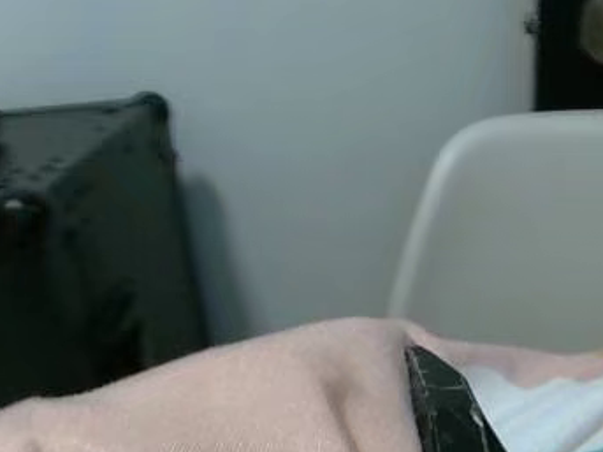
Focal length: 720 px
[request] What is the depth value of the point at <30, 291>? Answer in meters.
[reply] Approximately 0.451 meters.
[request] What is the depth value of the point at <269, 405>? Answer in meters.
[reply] Approximately 0.084 meters.
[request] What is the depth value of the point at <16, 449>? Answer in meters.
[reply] Approximately 0.092 meters.
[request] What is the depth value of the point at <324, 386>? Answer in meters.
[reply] Approximately 0.086 meters.
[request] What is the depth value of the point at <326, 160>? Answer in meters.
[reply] Approximately 0.796 meters.
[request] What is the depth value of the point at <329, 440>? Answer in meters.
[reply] Approximately 0.076 meters.
